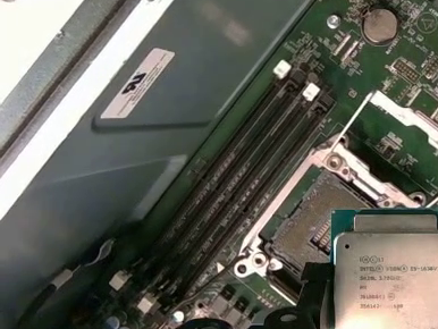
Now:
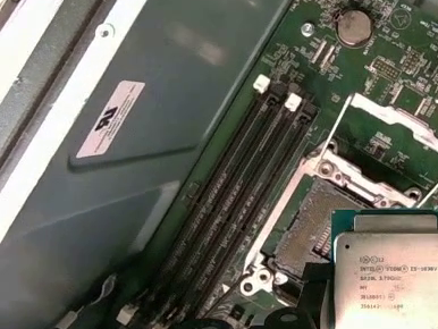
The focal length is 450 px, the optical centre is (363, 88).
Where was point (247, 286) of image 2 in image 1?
[242, 268]
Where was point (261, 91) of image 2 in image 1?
[281, 76]
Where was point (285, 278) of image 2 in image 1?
[280, 265]
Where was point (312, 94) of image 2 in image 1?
[330, 86]
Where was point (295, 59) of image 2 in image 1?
[317, 49]
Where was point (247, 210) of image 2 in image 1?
[251, 193]
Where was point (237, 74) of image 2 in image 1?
[259, 56]
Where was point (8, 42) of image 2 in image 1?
out of view
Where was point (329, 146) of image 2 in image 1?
[341, 140]
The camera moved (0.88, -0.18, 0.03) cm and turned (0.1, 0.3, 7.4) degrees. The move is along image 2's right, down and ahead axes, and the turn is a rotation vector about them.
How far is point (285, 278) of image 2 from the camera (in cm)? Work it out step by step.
In image 1: (280, 265)
Lens distortion: small
With the camera's turn undone = (280, 265) rotated by (-0.1, -0.3, -7.4) degrees = (301, 275)
Parallax in x = 301 - 285 = 16 px
Pixels from centre = 301 - 363 = -62 px
Depth = (focal length × move right - pixels from centre × move ahead) / parallax = (450 × 0.88 - (-62) × 0.03) / 16 = (396 - (-1.86)) / 16 = 397.86 / 16 = 24.9 cm
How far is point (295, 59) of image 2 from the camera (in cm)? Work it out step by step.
In image 1: (317, 49)
Lens distortion: small
With the camera's turn undone = (317, 49) rotated by (-0.1, -0.3, -7.4) degrees = (310, 56)
Parallax in x = 310 - 295 = 15 px
Pixels from centre = 310 - 363 = -53 px
Depth = (focal length × move right - pixels from centre × move ahead) / parallax = (450 × 0.88 - (-53) × 0.03) / 15 = (396 - (-1.59)) / 15 = 397.59 / 15 = 26.5 cm
